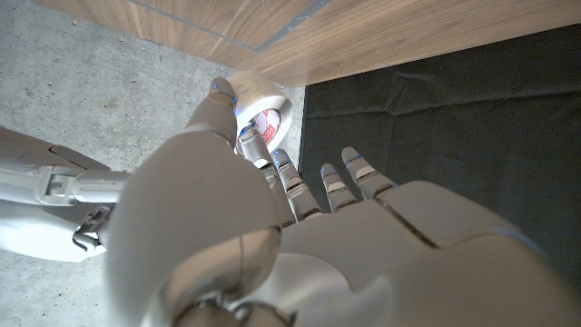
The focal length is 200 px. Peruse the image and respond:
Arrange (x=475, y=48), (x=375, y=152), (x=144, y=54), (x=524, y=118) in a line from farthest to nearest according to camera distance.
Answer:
(x=144, y=54), (x=375, y=152), (x=475, y=48), (x=524, y=118)

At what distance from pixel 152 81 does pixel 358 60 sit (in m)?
0.587

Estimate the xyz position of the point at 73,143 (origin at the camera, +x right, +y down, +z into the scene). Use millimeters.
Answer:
(-572, -61, 543)

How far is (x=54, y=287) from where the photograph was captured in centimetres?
57.7

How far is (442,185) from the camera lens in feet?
1.300

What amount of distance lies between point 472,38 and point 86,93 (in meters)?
0.865

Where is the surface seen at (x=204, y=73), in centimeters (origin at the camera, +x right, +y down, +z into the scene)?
(-27.1, -29.3, 67.2)

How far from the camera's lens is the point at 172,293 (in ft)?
0.140

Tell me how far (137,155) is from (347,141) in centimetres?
64.4

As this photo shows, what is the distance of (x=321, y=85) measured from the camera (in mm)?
741

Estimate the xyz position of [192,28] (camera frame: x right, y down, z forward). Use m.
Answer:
(-0.212, -0.294, 0.461)

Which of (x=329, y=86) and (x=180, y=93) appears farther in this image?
(x=329, y=86)

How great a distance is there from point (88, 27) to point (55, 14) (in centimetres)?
5.8

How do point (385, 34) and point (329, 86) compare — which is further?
point (329, 86)

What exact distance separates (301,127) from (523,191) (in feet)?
2.135

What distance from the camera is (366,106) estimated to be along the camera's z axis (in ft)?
1.857

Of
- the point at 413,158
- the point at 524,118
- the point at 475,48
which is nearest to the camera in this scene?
the point at 524,118

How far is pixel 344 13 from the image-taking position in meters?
0.320

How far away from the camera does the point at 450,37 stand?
33.7cm

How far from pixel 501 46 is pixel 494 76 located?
0.043m

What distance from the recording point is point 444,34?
1.083ft

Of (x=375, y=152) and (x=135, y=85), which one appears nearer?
(x=375, y=152)

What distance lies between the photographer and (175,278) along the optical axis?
0.043m
